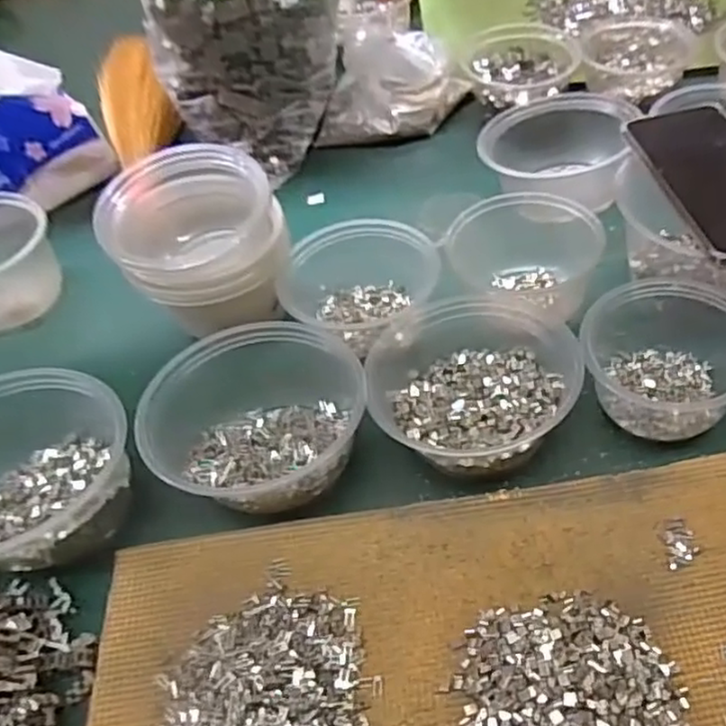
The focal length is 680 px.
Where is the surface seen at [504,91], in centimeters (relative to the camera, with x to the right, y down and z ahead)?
(13.8, -24.3, 67.3)

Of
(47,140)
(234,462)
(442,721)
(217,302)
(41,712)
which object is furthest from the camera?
(47,140)

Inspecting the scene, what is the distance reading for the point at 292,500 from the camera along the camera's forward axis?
0.423m

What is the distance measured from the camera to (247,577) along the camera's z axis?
40.8 cm

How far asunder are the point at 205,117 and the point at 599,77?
37.2cm

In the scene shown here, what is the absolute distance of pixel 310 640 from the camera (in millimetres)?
361

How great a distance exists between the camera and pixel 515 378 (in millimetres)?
451

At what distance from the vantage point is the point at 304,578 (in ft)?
1.304

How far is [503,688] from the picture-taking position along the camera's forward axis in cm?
31.7

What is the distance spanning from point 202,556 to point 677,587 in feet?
0.940

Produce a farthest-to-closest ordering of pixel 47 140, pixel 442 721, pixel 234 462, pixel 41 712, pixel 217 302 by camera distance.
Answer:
1. pixel 47 140
2. pixel 217 302
3. pixel 234 462
4. pixel 41 712
5. pixel 442 721

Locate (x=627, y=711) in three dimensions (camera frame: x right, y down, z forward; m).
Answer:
(0.130, 0.172, 0.293)

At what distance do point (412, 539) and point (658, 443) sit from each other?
17.9 centimetres

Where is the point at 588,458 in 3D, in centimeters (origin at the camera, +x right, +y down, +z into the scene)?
(15.0, 6.3, 42.8)

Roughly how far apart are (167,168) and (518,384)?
0.285m

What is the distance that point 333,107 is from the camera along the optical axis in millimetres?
762

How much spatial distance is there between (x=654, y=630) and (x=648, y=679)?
0.108 feet

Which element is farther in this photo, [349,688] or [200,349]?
[200,349]

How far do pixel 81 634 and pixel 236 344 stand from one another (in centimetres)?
19.5

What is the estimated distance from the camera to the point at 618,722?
29.0cm

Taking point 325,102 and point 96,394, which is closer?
point 96,394

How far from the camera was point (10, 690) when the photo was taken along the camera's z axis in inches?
14.71

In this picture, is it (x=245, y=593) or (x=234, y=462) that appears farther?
(x=234, y=462)
